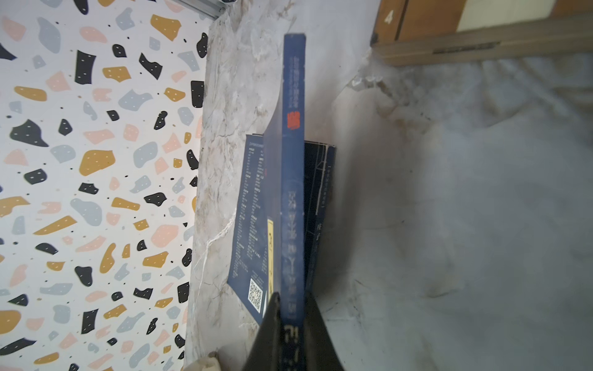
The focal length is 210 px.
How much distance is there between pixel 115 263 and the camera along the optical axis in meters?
0.474

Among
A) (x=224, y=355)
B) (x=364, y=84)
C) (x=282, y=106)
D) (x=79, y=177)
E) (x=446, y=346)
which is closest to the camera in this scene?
(x=282, y=106)

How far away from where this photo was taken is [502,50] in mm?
90

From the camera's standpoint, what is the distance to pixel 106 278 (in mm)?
470

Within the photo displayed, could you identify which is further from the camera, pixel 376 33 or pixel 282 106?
pixel 376 33

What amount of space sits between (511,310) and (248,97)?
12.07 inches

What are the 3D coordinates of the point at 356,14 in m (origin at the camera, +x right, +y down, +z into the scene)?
(0.049, -0.121, 0.159)

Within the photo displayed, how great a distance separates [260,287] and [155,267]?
18.14 inches

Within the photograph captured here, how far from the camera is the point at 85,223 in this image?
427 mm

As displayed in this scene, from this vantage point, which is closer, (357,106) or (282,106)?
(282,106)

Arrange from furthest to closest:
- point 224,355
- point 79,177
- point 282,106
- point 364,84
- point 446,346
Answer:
point 79,177
point 224,355
point 364,84
point 446,346
point 282,106

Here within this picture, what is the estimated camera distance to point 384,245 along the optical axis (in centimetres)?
13.7

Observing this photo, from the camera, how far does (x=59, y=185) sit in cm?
39.3

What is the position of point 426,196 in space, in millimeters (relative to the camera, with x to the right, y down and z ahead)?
(77, 7, 119)

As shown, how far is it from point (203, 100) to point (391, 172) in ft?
1.626

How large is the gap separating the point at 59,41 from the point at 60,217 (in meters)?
0.294

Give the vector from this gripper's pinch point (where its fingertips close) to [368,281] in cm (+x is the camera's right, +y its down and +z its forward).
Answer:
(5.3, 1.3, 5.1)

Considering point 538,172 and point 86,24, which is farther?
point 86,24

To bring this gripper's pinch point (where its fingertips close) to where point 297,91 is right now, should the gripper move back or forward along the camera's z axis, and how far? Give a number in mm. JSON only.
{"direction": "back", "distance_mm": 21}

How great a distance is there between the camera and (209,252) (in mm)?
422

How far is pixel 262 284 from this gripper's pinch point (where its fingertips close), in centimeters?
11.7

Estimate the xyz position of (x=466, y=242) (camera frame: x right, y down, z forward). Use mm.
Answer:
(88, 27, 105)

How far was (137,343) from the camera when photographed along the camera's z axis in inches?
21.27

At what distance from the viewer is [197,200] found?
0.490 m

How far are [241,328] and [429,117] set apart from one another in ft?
1.100

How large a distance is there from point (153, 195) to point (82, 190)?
121 mm

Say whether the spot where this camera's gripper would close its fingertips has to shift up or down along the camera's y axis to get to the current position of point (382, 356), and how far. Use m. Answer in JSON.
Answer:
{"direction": "down", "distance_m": 0.055}
